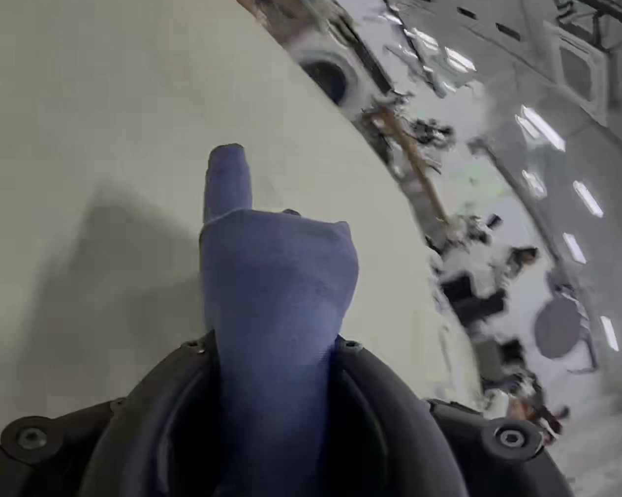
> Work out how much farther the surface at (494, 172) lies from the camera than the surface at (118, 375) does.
approximately 481.1 cm
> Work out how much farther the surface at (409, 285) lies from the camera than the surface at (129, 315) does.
approximately 63.3 cm
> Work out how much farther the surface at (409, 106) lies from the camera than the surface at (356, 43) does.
approximately 532.7 cm
